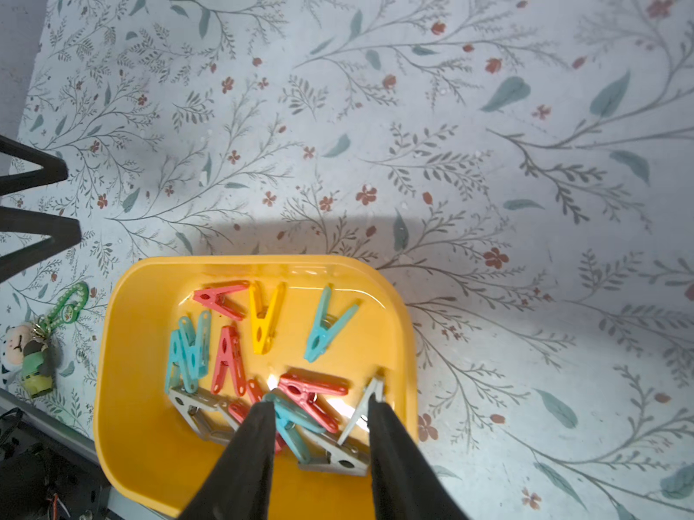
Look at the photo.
distance from the storage box at (132, 428) to the surface at (287, 311) is roughly 16.0 centimeters
Depth-wise, of the clothespins at (227, 360) and the surface at (491, 398), the nearer is the surface at (491, 398).
In camera coordinates, the surface at (351, 443) has a depth of 22.6 centimeters.
